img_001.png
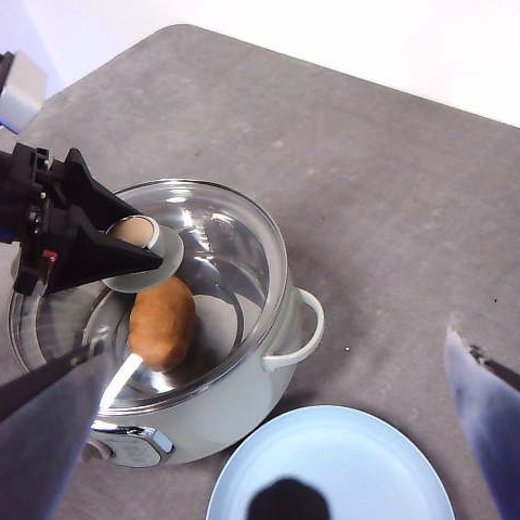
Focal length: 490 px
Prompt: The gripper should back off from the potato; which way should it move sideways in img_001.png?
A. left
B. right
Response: B

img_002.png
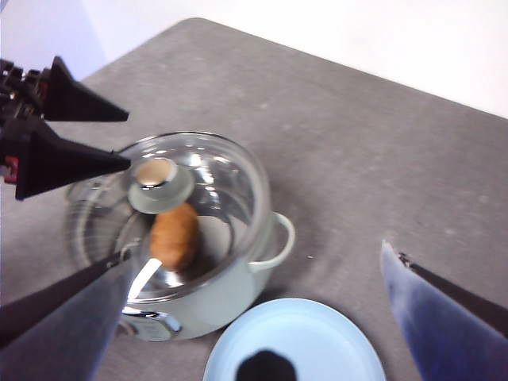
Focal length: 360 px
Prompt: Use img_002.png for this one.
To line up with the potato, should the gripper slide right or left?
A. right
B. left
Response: B

